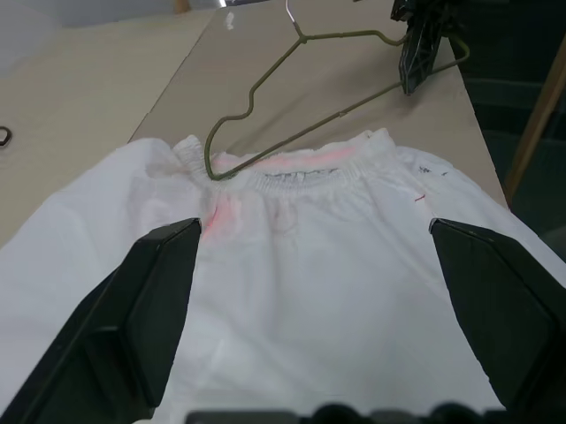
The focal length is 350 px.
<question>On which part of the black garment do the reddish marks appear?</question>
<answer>The garment is white rather than black, and the reddish marks are on and around its gathered edge.</answer>
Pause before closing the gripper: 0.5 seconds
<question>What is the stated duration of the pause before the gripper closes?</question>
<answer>The stated pause is 0.5 seconds.</answer>
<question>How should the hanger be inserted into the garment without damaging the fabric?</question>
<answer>It should be eased gently through the opening at an angle so that it does not snag or overstretch the fabric.</answer>
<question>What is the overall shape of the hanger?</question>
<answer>Roughly triangular</answer>
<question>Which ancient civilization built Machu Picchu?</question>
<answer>Machu Picchu was built by the Inca civilization.</answer>
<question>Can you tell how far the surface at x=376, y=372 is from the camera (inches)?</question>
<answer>8.1in</answer>
